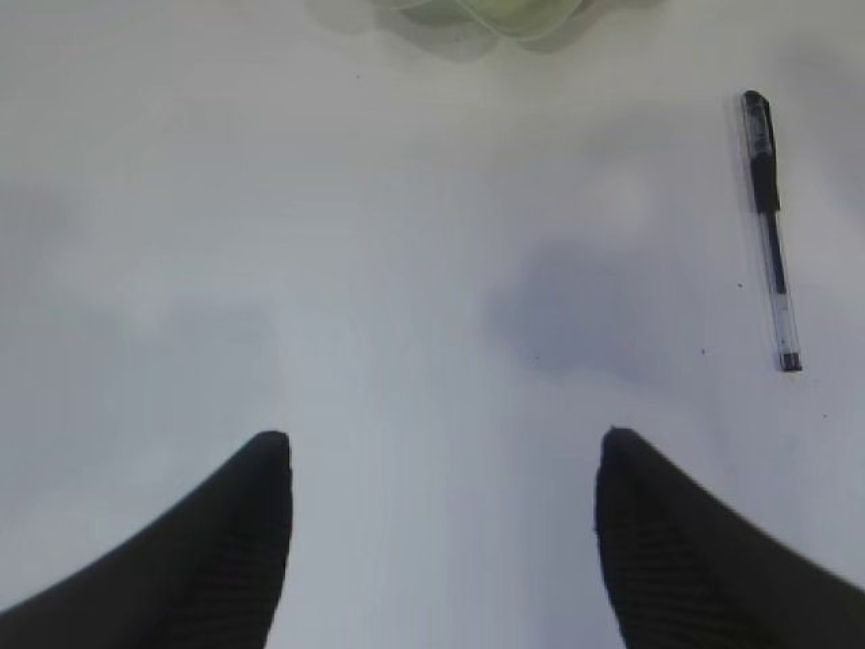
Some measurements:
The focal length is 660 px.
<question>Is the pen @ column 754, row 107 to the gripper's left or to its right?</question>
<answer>right</answer>
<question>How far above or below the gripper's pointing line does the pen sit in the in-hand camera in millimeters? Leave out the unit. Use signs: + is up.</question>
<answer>+41</answer>
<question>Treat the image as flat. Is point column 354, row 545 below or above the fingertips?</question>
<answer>below</answer>
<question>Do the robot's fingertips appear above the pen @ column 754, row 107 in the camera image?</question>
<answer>no</answer>
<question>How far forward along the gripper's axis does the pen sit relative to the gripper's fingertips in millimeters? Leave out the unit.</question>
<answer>274</answer>
